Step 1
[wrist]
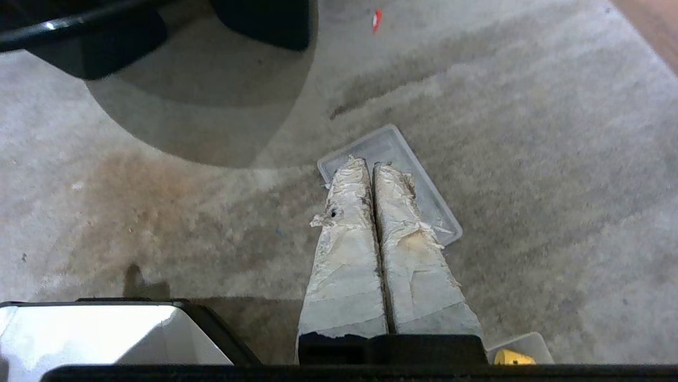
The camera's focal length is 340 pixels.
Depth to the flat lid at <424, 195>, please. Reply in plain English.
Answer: Maybe 67.7 centimetres.
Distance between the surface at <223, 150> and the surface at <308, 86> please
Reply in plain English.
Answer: Best guess: 23.7 centimetres.
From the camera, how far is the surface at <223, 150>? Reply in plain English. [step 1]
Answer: Maybe 74.4 centimetres.
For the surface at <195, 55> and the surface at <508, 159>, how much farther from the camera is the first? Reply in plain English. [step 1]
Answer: Depth difference is 13.5 centimetres.
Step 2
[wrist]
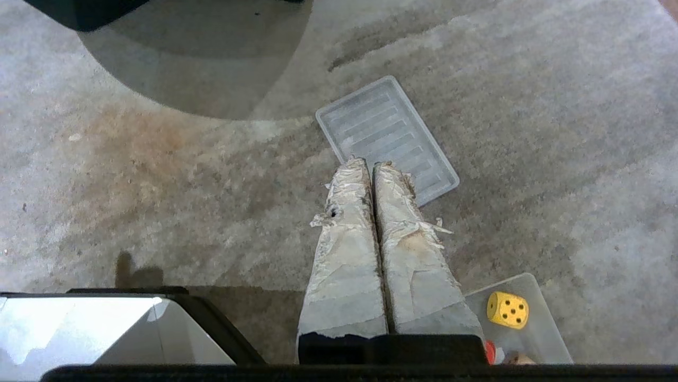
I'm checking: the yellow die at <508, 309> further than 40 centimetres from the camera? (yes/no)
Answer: Yes.
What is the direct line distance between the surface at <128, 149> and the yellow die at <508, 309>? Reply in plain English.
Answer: 79.9 centimetres
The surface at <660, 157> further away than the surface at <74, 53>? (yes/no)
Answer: No.
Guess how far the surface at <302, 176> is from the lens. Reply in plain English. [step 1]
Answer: Around 71.3 centimetres.
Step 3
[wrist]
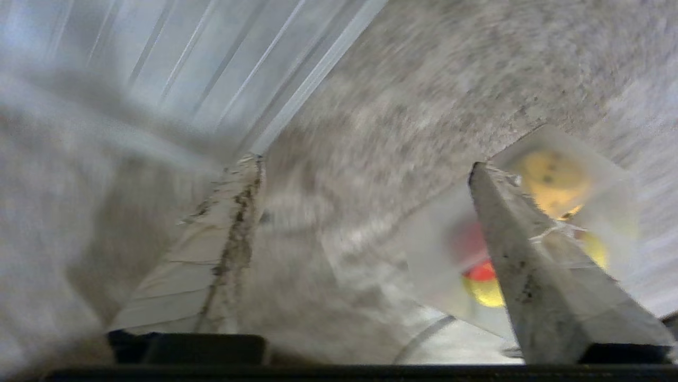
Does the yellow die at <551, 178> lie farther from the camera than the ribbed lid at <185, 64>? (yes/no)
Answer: Yes.
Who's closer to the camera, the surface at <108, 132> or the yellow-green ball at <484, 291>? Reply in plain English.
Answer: I'd say the surface at <108, 132>.
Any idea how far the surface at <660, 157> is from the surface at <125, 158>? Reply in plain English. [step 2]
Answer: About 108.0 centimetres, straight-line.
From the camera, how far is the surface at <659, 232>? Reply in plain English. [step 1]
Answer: The camera is 63.4 centimetres from the surface at <659, 232>.
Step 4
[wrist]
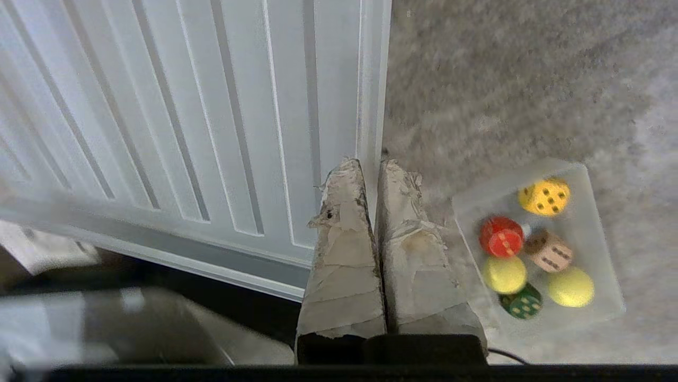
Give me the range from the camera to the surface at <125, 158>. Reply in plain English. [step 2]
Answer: Roughly 72.0 centimetres.
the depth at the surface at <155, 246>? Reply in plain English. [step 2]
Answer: It's roughly 66.9 centimetres from the lens.
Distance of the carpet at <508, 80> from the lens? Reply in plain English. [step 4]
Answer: Looks like 48.2 centimetres.
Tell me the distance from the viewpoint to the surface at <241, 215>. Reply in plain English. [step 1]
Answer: Depth: 69.6 centimetres.
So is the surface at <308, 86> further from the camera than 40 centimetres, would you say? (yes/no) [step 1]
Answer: Yes.
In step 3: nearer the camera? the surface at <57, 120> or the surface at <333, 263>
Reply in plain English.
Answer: The surface at <57, 120> is nearer the lens.
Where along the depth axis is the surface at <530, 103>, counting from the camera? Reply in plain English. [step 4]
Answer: Around 49.0 centimetres.
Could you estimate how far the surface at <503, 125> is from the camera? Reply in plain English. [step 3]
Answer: That's 27.8 centimetres.
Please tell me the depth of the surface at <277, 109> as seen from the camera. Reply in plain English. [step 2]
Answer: It's 72.5 centimetres away.
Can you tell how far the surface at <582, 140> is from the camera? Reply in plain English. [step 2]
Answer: Looks like 66.9 centimetres.
